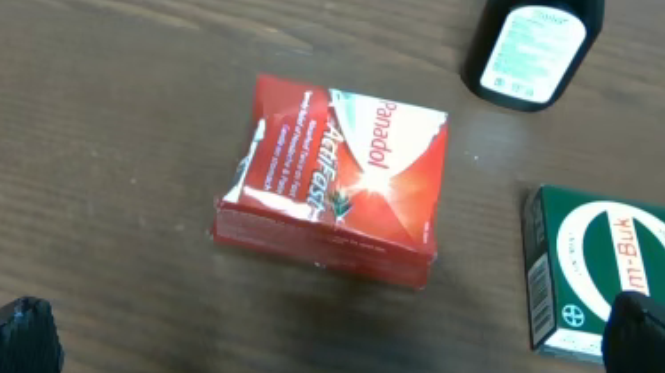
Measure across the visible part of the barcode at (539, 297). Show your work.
Actual size ≈ 2.8 cm
Edges: (537, 260), (543, 336)
Size in the image = √((543 - 537)² + (336 - 260)²) = 76 px
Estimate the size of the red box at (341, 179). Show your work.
Actual size ≈ 7.5 cm
Edges: (246, 157), (437, 202)
Size in the image = √((437 - 246)² + (202 - 157)²) = 196 px
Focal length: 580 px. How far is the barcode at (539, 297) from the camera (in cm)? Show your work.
Depth = focal length · actual size / size in the image = 580 · 2.8 / 76 = 21.4 cm
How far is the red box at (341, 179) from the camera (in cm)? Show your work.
Depth = focal length · actual size / size in the image = 580 · 7.5 / 196 = 22.2 cm
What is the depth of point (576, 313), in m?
0.20
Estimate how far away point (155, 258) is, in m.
0.23
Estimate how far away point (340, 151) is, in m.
0.23
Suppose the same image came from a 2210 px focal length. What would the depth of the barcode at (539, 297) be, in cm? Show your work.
Depth = focal length · actual size / size in the image = 2210 · 2.8 / 76 = 81.4 cm
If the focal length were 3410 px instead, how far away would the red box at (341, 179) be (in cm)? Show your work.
Depth = focal length · actual size / size in the image = 3410 · 7.5 / 196 = 130.5 cm
